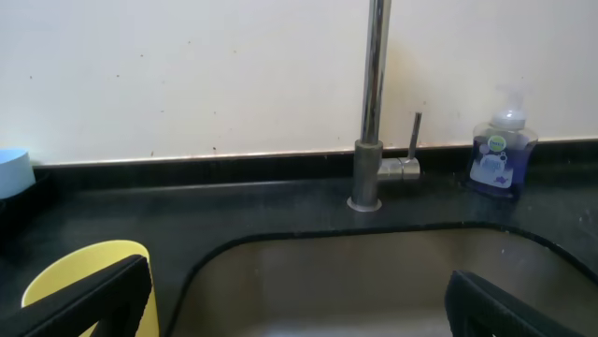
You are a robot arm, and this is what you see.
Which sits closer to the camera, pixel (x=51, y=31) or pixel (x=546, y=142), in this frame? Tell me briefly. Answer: For pixel (x=51, y=31) versus pixel (x=546, y=142), closer to the camera is pixel (x=51, y=31).
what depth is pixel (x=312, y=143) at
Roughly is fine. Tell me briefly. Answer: From where the picture was taken, pixel (x=312, y=143) is about 49 centimeters away.
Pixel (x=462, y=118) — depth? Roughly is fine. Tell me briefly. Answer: The distance between the lens and pixel (x=462, y=118) is 50 centimeters.
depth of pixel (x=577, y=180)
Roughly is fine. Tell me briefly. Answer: The depth of pixel (x=577, y=180) is 49 centimeters.
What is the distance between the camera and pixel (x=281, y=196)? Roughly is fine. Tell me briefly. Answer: Relative to the camera, pixel (x=281, y=196) sits at a depth of 46 centimeters.
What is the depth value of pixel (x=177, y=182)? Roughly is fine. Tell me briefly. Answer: Pixel (x=177, y=182) has a depth from the camera of 49 centimeters.
